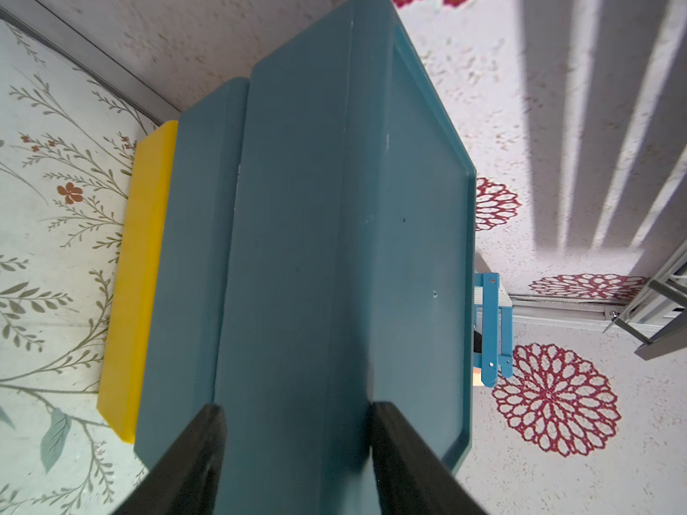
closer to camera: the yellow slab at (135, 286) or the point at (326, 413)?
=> point at (326, 413)
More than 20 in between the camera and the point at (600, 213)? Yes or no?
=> No
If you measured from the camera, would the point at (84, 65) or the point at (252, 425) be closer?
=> point at (252, 425)
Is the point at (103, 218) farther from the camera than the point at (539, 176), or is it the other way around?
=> point at (539, 176)
